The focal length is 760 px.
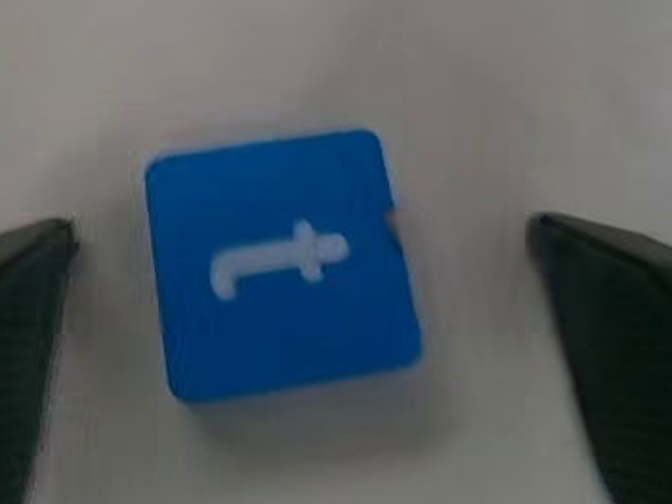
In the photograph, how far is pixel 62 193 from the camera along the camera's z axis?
4.50 inches

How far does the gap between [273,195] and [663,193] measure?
6.5cm

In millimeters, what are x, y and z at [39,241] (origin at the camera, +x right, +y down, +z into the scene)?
(-36, -1, 89)

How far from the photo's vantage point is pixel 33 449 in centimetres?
8.6

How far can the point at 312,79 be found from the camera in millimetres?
124

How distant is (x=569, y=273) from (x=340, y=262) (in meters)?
0.03

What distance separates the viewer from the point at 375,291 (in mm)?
101

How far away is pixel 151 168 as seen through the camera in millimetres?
101

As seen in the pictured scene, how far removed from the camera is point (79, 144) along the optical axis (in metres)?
0.12

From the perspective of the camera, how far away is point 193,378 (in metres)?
0.10

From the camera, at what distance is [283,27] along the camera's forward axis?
125mm

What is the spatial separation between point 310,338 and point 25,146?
5.6 cm

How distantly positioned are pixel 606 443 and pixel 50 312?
2.61 inches

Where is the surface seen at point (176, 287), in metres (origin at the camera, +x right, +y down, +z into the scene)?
(-0.021, 0.005, 0.098)

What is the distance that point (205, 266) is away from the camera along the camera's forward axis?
0.10 m

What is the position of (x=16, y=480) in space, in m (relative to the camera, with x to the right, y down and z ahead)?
(-0.034, 0.024, 0.080)

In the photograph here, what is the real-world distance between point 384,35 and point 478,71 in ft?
0.06

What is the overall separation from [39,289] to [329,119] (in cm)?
5.5
